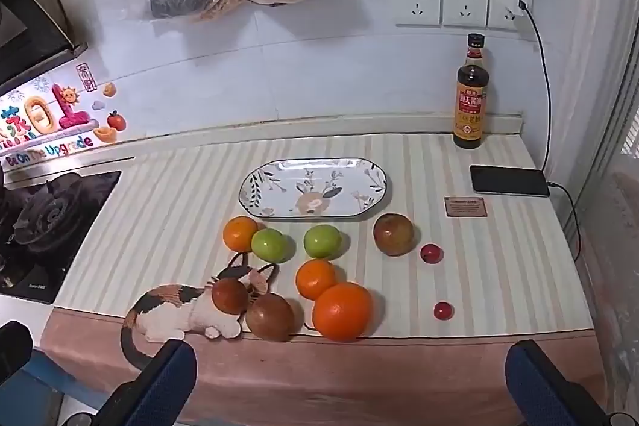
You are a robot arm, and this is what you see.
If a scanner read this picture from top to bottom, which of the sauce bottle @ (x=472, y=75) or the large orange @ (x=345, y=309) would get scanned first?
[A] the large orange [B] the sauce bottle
[B] the sauce bottle
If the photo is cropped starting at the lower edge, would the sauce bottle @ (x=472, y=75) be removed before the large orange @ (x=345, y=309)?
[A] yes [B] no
[B] no
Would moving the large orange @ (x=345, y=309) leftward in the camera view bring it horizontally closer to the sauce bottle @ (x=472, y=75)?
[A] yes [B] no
[B] no
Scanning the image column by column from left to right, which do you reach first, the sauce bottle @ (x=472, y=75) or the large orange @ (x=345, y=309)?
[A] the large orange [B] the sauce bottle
[A] the large orange
